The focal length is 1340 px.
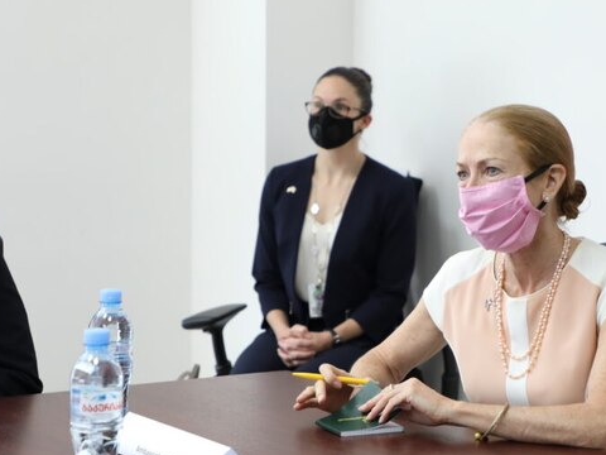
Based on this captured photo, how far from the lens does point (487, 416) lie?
226cm

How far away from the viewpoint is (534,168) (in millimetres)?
2591

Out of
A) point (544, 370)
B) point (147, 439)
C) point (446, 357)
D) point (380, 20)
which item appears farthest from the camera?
point (380, 20)

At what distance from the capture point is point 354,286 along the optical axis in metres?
4.40

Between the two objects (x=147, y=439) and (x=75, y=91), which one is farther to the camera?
(x=75, y=91)

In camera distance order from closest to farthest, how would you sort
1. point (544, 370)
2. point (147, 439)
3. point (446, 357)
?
point (147, 439) < point (544, 370) < point (446, 357)

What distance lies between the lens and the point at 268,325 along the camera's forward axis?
4485 mm

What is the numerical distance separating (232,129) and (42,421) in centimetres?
284

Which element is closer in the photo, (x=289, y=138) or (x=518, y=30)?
(x=518, y=30)

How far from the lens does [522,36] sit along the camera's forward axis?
160 inches

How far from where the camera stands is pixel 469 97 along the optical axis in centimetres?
431

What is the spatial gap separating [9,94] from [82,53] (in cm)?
33

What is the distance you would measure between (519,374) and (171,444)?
763 millimetres

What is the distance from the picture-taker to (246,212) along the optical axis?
16.8 feet

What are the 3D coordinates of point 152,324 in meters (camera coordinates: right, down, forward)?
(-0.60, 0.39, 5.45)

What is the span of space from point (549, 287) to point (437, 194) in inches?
78.8

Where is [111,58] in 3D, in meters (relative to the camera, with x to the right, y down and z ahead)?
(-0.74, -0.65, 5.29)

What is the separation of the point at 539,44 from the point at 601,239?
0.64 m

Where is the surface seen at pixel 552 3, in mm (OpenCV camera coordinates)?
(739, -667, 3926)

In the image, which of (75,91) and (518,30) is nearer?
(518,30)

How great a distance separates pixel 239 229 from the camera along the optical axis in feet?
17.0

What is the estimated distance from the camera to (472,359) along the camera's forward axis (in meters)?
2.60

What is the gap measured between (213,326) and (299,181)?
2.34 ft
